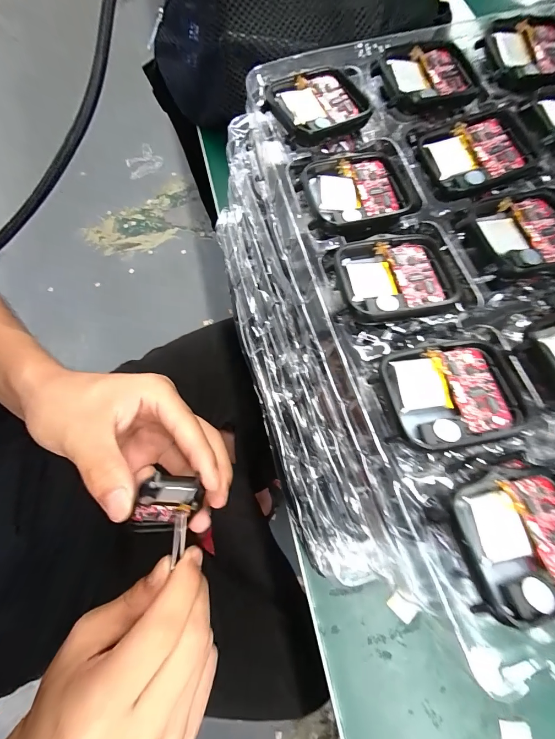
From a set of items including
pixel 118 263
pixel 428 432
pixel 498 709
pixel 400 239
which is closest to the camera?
pixel 428 432

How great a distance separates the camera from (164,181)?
1.214 m

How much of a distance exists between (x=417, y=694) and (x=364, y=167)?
11.53 inches

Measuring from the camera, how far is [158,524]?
0.638ft

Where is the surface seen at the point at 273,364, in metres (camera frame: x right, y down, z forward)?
(-0.003, -0.003, 0.211)

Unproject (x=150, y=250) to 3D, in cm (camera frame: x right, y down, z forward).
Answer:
(-43.5, -40.9, 112.6)

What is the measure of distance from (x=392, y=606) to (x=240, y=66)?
1.410 feet

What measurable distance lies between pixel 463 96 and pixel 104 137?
4.727ft

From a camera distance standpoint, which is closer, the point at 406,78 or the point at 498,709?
the point at 406,78

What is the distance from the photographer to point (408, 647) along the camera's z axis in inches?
7.97

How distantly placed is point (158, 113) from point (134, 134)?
0.421 ft

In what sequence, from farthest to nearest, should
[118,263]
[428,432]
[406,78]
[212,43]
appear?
1. [118,263]
2. [212,43]
3. [406,78]
4. [428,432]

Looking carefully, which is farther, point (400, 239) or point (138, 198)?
point (138, 198)

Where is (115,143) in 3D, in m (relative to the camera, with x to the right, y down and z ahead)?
(-0.589, -0.826, 1.197)

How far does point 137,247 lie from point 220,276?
309 millimetres

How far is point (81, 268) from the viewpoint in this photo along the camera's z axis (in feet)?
3.660

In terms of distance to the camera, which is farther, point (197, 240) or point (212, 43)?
point (197, 240)

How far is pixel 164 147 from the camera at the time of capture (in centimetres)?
119.2

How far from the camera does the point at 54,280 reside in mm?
1096

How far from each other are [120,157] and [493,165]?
1443mm

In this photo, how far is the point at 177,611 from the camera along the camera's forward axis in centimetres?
16.6

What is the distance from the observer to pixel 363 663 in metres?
0.201

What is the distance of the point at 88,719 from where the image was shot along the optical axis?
142 millimetres
